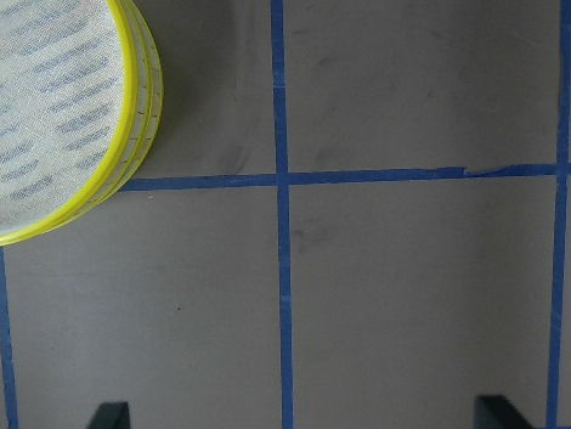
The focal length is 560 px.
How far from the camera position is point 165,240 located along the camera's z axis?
1.549ft

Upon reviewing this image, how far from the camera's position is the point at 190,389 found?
1.623ft

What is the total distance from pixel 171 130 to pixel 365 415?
0.988 feet

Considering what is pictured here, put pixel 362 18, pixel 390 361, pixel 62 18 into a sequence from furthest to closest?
pixel 390 361 > pixel 362 18 > pixel 62 18

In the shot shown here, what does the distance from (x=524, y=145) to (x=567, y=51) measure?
8.3cm

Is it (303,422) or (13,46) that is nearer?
(13,46)

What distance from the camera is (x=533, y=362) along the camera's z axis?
1.672ft

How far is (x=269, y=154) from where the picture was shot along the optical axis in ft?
1.528

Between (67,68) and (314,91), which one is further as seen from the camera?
(314,91)

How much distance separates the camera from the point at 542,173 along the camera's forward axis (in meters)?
0.482

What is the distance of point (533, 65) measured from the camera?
467 millimetres

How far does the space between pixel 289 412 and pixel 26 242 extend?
27.2 centimetres

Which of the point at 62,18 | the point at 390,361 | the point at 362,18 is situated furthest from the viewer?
the point at 390,361

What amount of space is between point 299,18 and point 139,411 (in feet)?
1.192

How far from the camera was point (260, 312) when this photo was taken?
48.8 cm

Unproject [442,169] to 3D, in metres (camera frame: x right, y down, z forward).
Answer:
(0.132, -0.038, 0.477)

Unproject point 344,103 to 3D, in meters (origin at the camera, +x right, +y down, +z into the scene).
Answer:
(0.048, -0.091, 0.463)

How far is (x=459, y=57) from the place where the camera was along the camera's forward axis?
18.22 inches

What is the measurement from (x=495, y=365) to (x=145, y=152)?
353 mm

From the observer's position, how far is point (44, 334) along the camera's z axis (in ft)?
1.572

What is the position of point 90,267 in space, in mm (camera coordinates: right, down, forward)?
(-166, 46, 472)

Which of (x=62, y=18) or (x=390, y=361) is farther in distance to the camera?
(x=390, y=361)

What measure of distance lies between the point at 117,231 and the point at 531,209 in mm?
352
